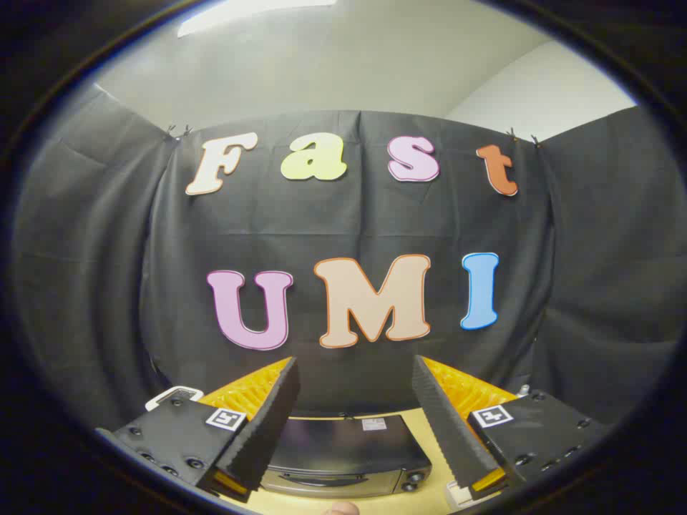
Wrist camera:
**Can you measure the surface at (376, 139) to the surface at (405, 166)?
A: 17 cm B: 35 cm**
A: 17 cm

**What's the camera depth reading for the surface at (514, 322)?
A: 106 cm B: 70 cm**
B: 70 cm

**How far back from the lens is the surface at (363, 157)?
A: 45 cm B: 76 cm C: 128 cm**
B: 76 cm

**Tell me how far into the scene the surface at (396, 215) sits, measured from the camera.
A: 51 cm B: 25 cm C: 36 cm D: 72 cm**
D: 72 cm

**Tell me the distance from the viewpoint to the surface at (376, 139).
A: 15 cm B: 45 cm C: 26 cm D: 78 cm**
D: 78 cm

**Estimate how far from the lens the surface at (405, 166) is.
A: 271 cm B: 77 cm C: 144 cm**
B: 77 cm

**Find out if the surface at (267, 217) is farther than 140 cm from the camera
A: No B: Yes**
A: No

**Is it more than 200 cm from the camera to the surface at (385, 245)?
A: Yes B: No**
B: No

